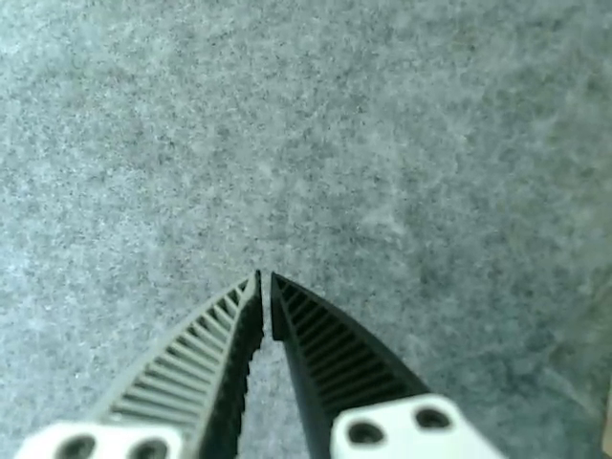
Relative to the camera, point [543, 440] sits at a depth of 142mm.
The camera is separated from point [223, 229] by 165mm.
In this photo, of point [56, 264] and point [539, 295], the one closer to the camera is point [539, 295].
